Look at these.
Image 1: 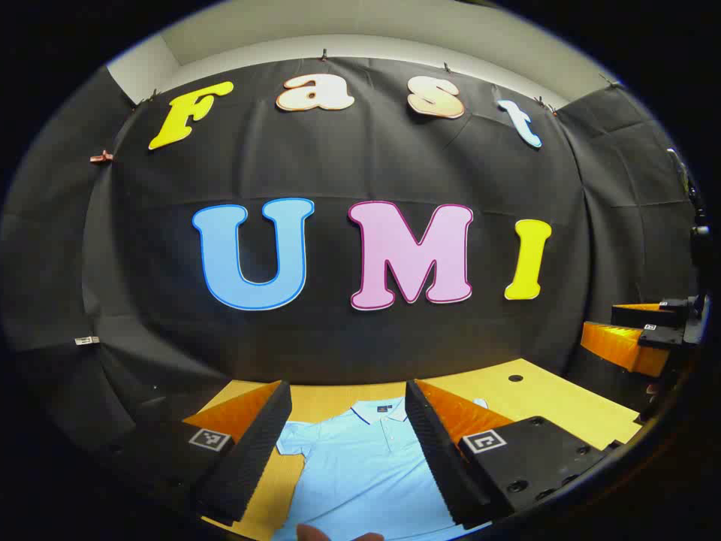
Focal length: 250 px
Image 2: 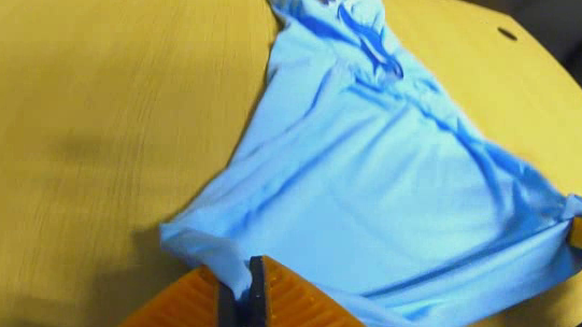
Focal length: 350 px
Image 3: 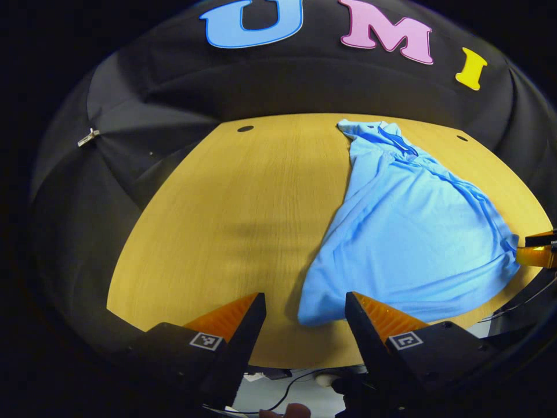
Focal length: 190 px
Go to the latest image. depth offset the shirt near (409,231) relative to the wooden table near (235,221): -6.1 cm
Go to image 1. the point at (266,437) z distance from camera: 8.1 cm
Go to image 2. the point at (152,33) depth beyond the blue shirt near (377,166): 5.6 cm
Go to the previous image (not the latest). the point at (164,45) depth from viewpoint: 30.4 cm
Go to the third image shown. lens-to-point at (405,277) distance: 14.7 cm
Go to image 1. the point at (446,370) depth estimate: 67.1 cm
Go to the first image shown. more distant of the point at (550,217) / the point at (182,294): The point at (550,217)
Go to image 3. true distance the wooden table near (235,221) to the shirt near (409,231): 22.3 cm
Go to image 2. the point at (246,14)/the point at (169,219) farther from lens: The point at (246,14)
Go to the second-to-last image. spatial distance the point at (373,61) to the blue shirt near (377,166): 15.1 cm
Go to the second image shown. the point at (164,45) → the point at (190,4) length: 10.7 cm
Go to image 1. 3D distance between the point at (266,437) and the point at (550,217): 100.4 cm
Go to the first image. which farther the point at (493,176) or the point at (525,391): The point at (493,176)
